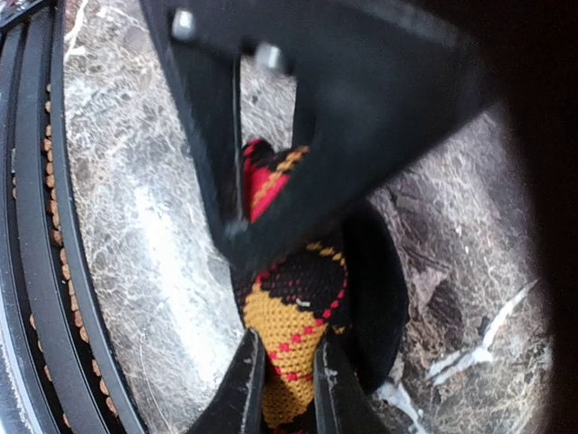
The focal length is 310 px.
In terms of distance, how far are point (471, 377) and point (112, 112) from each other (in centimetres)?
19.9

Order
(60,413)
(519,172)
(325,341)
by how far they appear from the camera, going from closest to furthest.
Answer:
(325,341) < (60,413) < (519,172)

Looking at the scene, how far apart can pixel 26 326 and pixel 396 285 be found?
163 millimetres

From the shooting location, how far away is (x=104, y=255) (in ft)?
0.37

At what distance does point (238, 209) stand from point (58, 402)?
12.9 centimetres

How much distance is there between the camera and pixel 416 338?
106 mm

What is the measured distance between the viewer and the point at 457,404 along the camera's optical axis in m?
0.10

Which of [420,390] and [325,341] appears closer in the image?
[325,341]

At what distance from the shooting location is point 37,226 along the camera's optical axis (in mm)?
114

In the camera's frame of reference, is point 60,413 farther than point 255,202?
Yes

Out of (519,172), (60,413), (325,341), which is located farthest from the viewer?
(519,172)

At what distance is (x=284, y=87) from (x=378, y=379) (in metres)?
0.12

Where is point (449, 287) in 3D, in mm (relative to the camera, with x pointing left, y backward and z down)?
(-64, -111, 28)

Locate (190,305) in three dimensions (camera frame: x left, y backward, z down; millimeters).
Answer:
(37, -109, 33)

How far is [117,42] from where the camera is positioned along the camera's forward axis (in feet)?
0.46

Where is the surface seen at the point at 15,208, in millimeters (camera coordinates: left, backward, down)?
(139, -116, -4)

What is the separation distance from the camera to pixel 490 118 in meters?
0.13

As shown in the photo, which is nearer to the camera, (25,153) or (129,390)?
(129,390)

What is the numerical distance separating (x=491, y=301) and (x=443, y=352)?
0.100ft

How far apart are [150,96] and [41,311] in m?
0.11

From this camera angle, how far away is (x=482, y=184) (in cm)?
12.1

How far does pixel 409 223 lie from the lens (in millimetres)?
117

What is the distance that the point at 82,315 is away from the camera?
0.11 m
